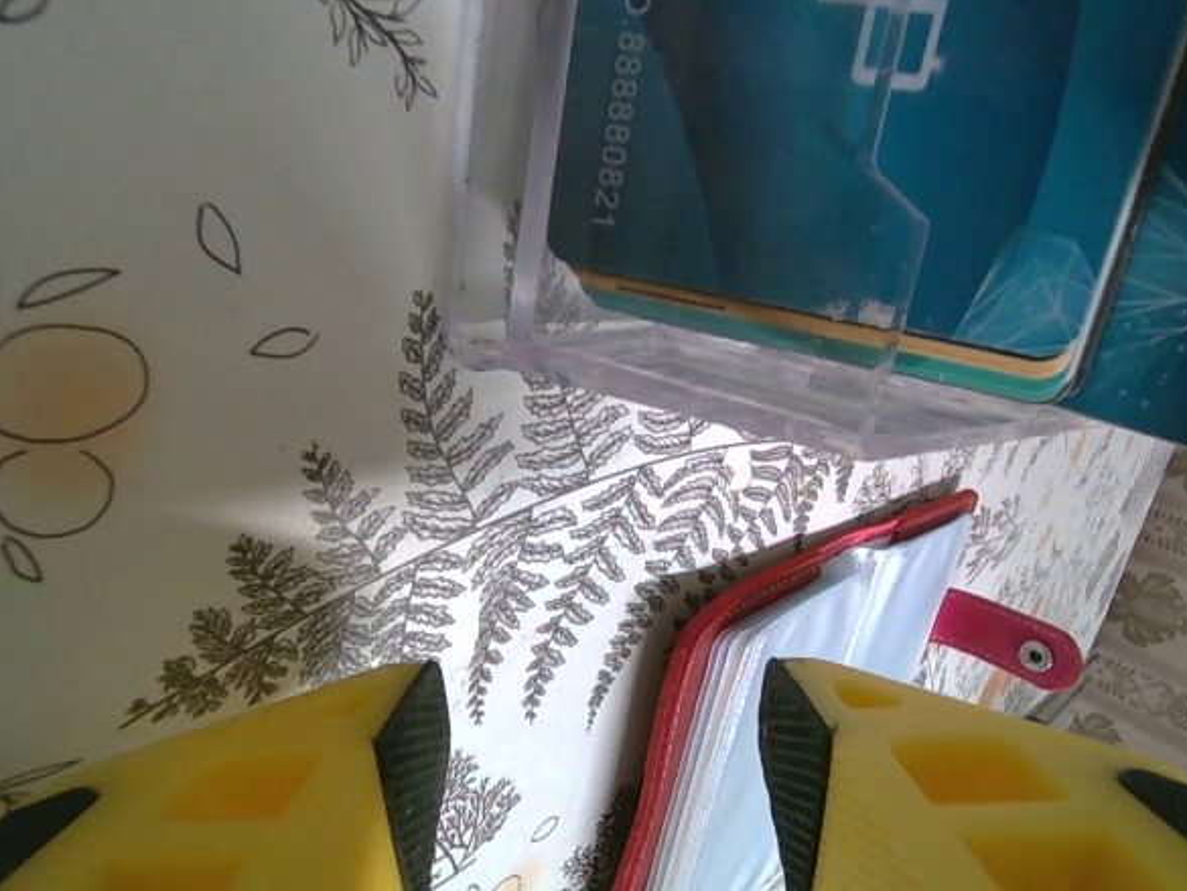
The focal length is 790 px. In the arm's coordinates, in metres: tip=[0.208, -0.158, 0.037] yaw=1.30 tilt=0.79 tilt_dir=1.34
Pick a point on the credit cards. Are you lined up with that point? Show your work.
Credit cards: pixel (826, 120)
Where the gripper would land if lowered vertically: (466, 596)
Gap right in the image ~ 0.018 m
Gap up in the image ~ 0.063 m
Image right, in the arm's axes = (cos(yaw), sin(yaw)) = (cos(1.30), sin(1.30)) = (0.267, 0.964)
Image up, in the arm's axes = (-sin(yaw), cos(yaw)) = (-0.964, 0.267)
Move = gap right * image right + gap up * image up = 0.018 * (0.267, 0.964) + 0.063 * (-0.964, 0.267) = (-0.056, 0.034) m
Target = tip + move = (0.208, -0.158) + (-0.056, 0.034) = (0.152, -0.124) m
Distance to move = sqrt((-0.056)**2 + 0.034**2) = 0.066 m
Lined up (within 0.02 m)? 0.066 >= 0.02, so no
